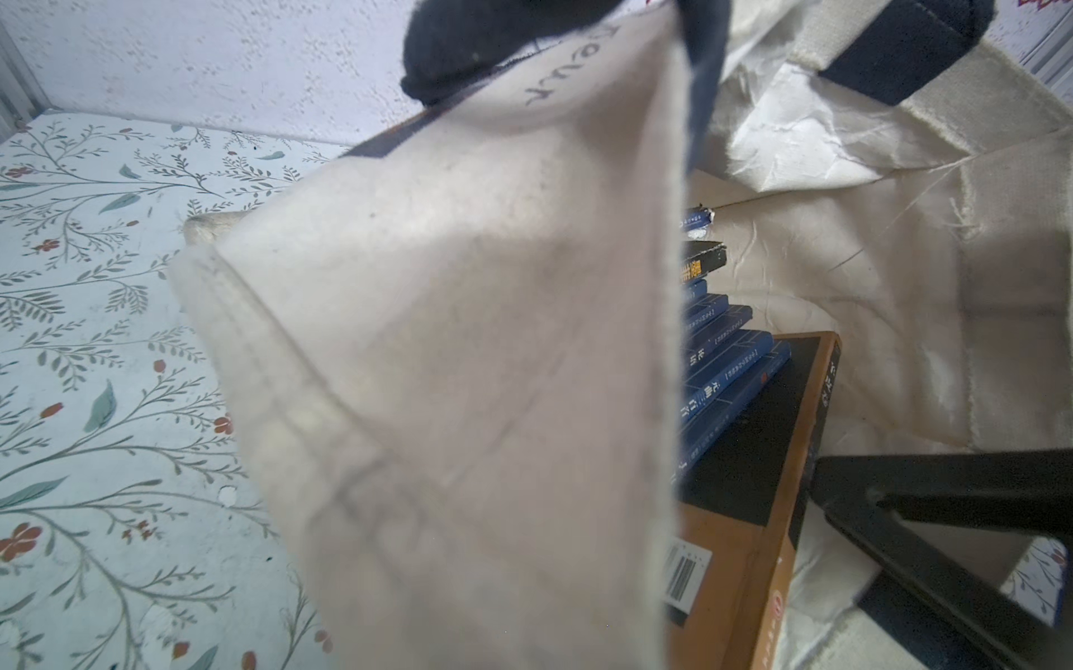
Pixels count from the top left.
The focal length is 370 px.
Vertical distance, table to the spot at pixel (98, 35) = 5.6 centimeters
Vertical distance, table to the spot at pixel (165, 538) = 0.0 centimeters
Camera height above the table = 23.1 centimeters
